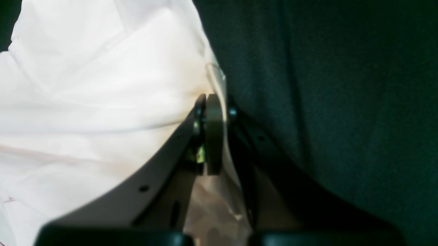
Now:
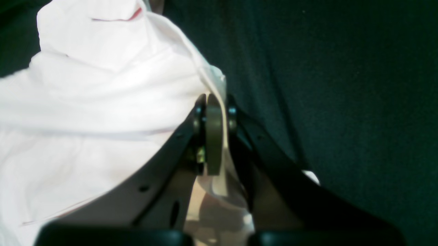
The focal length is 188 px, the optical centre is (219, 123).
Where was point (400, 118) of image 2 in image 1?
[414, 123]
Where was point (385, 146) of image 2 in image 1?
[393, 149]
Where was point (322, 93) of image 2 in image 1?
[339, 88]
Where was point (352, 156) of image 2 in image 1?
[358, 157]
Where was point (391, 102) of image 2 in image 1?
[408, 105]
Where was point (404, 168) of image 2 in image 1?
[407, 173]
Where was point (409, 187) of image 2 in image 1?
[408, 190]
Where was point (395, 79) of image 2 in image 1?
[417, 80]
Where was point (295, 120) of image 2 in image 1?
[306, 115]
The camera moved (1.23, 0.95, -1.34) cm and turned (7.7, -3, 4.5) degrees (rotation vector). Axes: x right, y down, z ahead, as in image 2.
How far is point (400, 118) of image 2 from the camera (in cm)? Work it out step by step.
Match in image 1: (414, 123)
Lens distortion: small
Without the rotation = (414, 123) rotated by (-7.7, 3, -4.5) degrees = (437, 132)
Shift in x = 437 - 400 = 37 px
Pixels from centre = 437 - 219 = 218 px
Depth = (focal length · move right - pixels from centre · move ahead) / shift = (188 · 1.23 - 218 · (-1.34)) / 37 = (231.24 - (-292.12)) / 37 = 523.36 / 37 = 14.1 cm
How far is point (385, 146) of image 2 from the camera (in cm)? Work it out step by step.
Match in image 1: (393, 149)
Lens distortion: small
Without the rotation = (393, 149) rotated by (-7.7, 3, -4.5) degrees = (420, 162)
Shift in x = 420 - 385 = 35 px
Pixels from centre = 420 - 219 = 201 px
Depth = (focal length · move right - pixels from centre · move ahead) / shift = (188 · 1.23 - 201 · (-1.34)) / 35 = (231.24 - (-269.34)) / 35 = 500.58 / 35 = 14.3 cm
